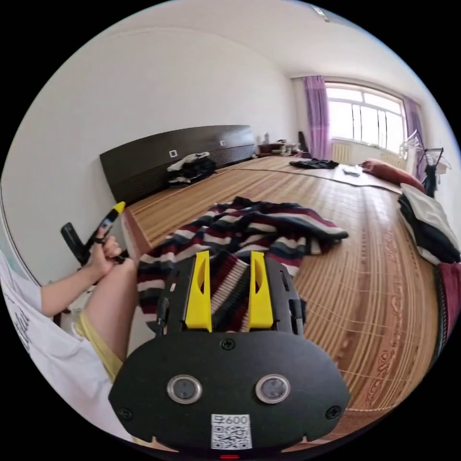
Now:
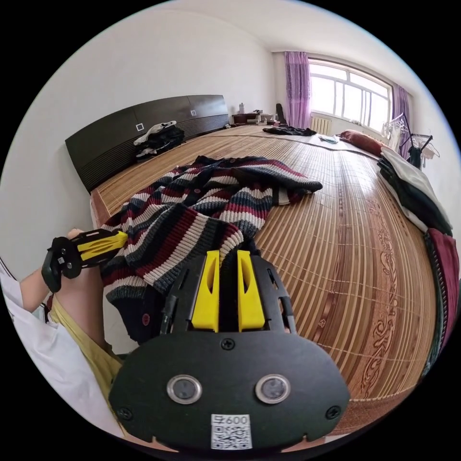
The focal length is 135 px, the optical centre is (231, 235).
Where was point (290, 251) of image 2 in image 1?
[320, 297]
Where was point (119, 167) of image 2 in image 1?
[152, 190]
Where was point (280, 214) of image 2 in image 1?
[313, 263]
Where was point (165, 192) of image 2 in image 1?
[208, 232]
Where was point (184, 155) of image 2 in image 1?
[218, 189]
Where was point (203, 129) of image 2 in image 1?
[231, 159]
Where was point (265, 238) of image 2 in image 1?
[301, 286]
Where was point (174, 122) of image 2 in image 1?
[207, 153]
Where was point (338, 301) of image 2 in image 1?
[354, 338]
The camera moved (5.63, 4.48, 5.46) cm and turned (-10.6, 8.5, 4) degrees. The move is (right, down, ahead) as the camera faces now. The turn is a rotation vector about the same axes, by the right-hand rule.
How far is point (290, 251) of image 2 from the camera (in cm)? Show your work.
In image 1: (320, 297)
Lens distortion: too large to triangulate
Depth ≈ 22.1 cm
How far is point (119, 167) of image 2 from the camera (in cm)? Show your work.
In image 1: (152, 190)
Lens distortion: too large to triangulate
Depth ≈ 99.5 cm
